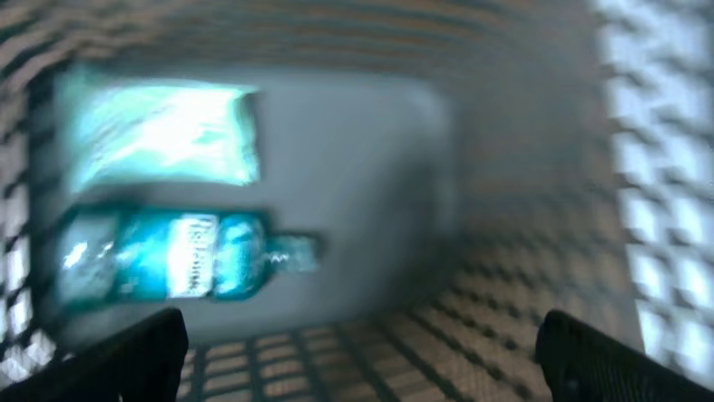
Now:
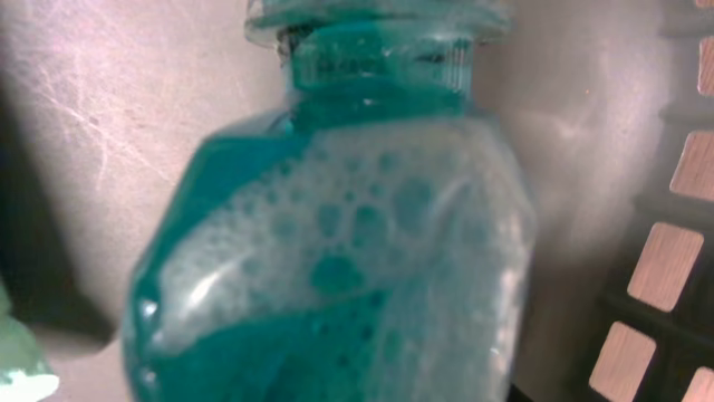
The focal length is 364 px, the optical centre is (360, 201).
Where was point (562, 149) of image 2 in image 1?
[433, 131]
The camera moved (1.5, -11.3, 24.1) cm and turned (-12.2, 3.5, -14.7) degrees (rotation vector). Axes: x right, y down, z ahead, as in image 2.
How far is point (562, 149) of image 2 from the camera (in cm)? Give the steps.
Match in image 1: (433, 131)
Lens distortion: small
Without the rotation = (433, 131) rotated by (12.2, -3.5, 14.7) degrees = (440, 68)
Disparity in x = 440 − 562 = -122 px
Pixels from centre = 440 − 360 = 80 px
Depth = (focal length × move right − pixels from centre × move ahead) ÷ disparity = (364 × 1.5 − 80 × 24.1) ÷ (-122) = (546 − 1928) ÷ (-122) = -1382 ÷ (-122) = 11.3 cm
